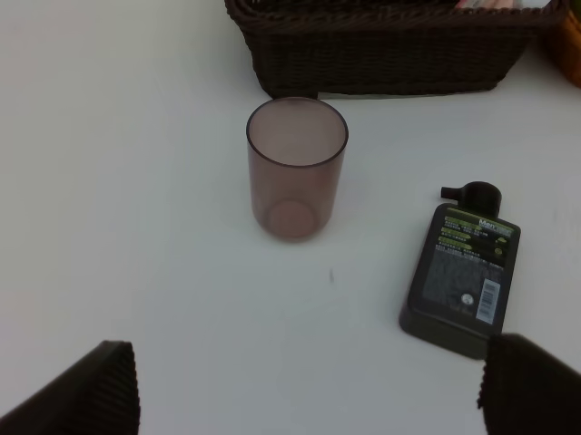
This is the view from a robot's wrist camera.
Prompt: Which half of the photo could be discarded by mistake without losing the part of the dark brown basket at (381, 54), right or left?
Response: Left.

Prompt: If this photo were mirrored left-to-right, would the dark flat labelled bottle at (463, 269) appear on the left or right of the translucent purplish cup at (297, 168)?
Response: Left.

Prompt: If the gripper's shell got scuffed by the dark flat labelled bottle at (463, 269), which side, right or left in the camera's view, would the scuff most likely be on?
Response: Right.

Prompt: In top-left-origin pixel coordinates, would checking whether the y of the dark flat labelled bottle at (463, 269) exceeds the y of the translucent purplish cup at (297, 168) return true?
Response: Yes.

